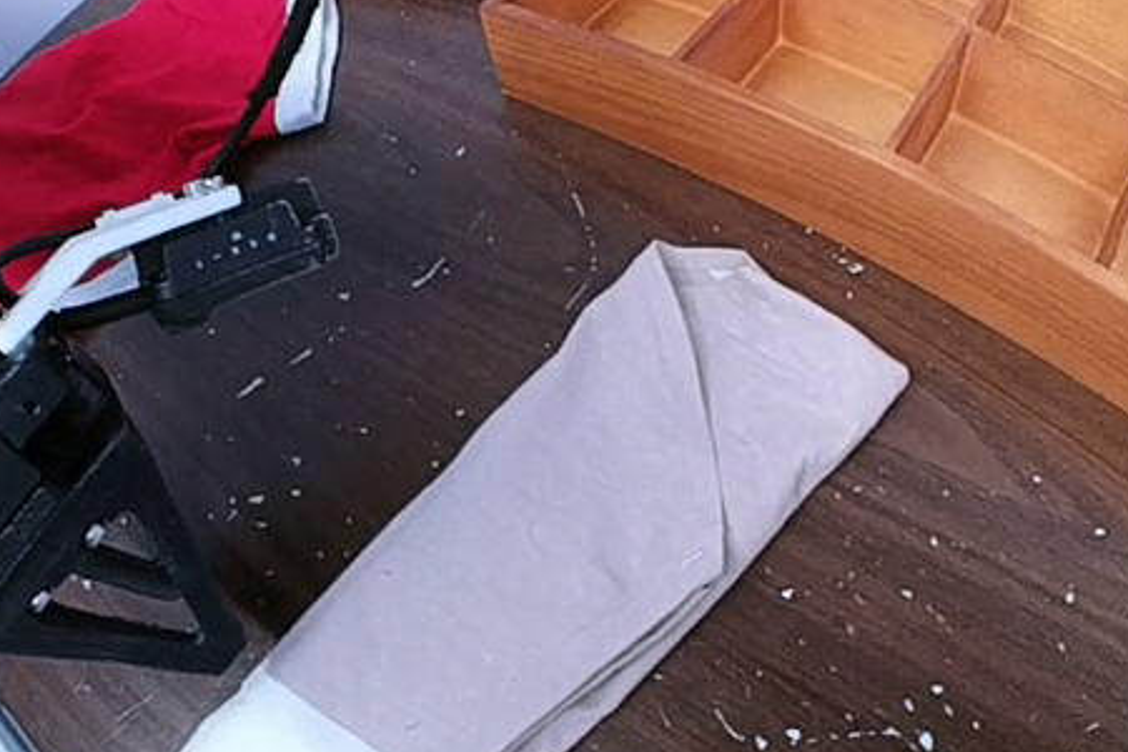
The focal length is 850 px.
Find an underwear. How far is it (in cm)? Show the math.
Location: (557, 557)
Edge pixels: (392, 520), (603, 717)
Size in the image = sqrt((603 - 392)^2 + (717 - 520)^2) = 289 px
True size ≈ 9.0 cm
Depth = focal length * true size / size in the image = 850 * 9.0 / 289 = 26.5 cm
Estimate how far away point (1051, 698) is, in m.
0.212
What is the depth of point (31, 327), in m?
0.182
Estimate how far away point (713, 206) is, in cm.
30.3
